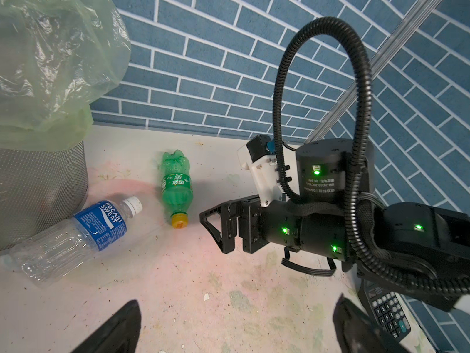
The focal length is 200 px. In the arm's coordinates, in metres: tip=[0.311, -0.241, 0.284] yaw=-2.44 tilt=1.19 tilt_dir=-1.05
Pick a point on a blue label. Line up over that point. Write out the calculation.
Blue label: at (101, 219)
Going straight down, the gripper lands at: (156, 349)
Error right in the picture ≈ -0.120 m
Error up in the picture ≈ 0.140 m
Picture right, in the arm's axes = (cos(yaw), sin(yaw)) = (cos(-2.44), sin(-2.44)) = (-0.764, -0.645)
Picture up, in the arm's axes = (-sin(yaw), cos(yaw)) = (0.645, -0.764)
Move = error right × picture right + error up × picture up = -0.120 × (-0.764, -0.645) + 0.140 × (0.645, -0.764) = (0.182, -0.030) m
New position = tip + move = (0.311, -0.241) + (0.182, -0.030) = (0.493, -0.271) m
Length of the move = √(0.182² + (-0.030)²) = 0.184 m
Lined up before moving (within 0.02 m)? 0.184 ≥ 0.02, so no
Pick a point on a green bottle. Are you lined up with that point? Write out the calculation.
Green bottle: at (176, 188)
Going straight down, the gripper lands at: (156, 349)
Error right in the picture ≈ -0.026 m, ignoring height (the point only appears right of the landing spot because of the viewpoint)
Error up in the picture ≈ 0.231 m
Picture right, in the arm's axes = (cos(yaw), sin(yaw)) = (cos(-2.44), sin(-2.44)) = (-0.764, -0.645)
Picture up, in the arm's axes = (-sin(yaw), cos(yaw)) = (0.645, -0.764)
Move = error right × picture right + error up × picture up = -0.026 × (-0.764, -0.645) + 0.231 × (0.645, -0.764) = (0.169, -0.160) m
New position = tip + move = (0.311, -0.241) + (0.169, -0.160) = (0.480, -0.401) m
Length of the move = √(0.169² + (-0.160)²) = 0.233 m
Lined up (within 0.02 m)? 0.233 ≥ 0.02, so no
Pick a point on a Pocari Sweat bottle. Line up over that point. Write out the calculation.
Pocari Sweat bottle: at (58, 249)
Going straight down, the gripper lands at: (156, 349)
Error right in the picture ≈ -0.153 m
Error up in the picture ≈ 0.094 m
Picture right, in the arm's axes = (cos(yaw), sin(yaw)) = (cos(-2.44), sin(-2.44)) = (-0.764, -0.645)
Picture up, in the arm's axes = (-sin(yaw), cos(yaw)) = (0.645, -0.764)
Move = error right × picture right + error up × picture up = -0.153 × (-0.764, -0.645) + 0.094 × (0.645, -0.764) = (0.178, 0.027) m
New position = tip + move = (0.311, -0.241) + (0.178, 0.027) = (0.489, -0.214) m
Length of the move = √(0.178² + 0.027²) = 0.180 m
Lined up before moving (within 0.02 m)? 0.180 ≥ 0.02, so no
